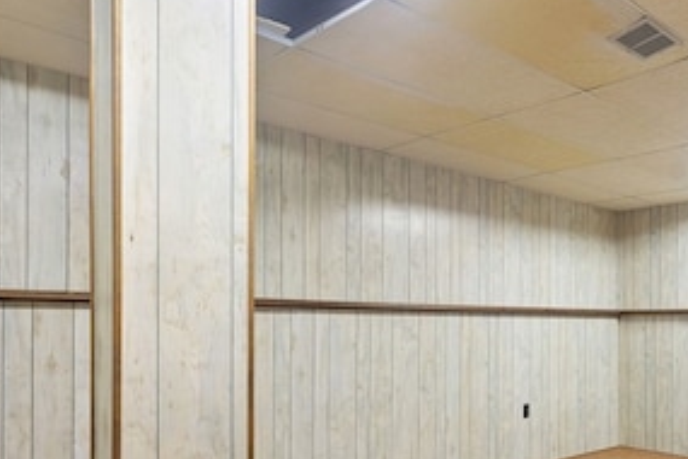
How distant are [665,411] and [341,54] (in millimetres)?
4299

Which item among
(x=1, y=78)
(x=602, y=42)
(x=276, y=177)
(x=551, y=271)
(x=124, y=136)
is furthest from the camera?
(x=551, y=271)

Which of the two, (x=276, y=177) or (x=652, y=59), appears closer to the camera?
(x=652, y=59)

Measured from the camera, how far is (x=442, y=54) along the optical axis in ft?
9.10

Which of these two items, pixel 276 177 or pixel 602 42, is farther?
pixel 276 177

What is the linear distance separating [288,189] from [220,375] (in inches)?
83.9

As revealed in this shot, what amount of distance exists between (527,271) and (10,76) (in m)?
3.49

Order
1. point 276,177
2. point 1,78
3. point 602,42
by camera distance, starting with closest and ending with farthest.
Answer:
point 602,42, point 1,78, point 276,177

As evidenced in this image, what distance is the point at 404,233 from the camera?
14.5 ft

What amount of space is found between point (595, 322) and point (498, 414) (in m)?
1.49

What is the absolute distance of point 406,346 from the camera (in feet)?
14.2

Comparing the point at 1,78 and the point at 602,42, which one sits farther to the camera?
the point at 1,78

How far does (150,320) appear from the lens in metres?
1.85

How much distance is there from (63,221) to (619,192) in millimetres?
3856

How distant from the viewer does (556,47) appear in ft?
8.48

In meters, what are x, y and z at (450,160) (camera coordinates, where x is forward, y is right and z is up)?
(4.47, 0.75, 0.46)

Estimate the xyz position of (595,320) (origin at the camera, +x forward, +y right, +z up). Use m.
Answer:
(5.55, 2.29, -0.81)

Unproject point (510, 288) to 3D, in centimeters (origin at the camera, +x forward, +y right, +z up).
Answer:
(498, 132, -46)

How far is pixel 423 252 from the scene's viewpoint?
451 cm

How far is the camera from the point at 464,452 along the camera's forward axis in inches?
176

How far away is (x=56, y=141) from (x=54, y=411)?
1185 millimetres

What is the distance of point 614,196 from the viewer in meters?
5.23

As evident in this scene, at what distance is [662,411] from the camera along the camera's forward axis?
5.20 meters
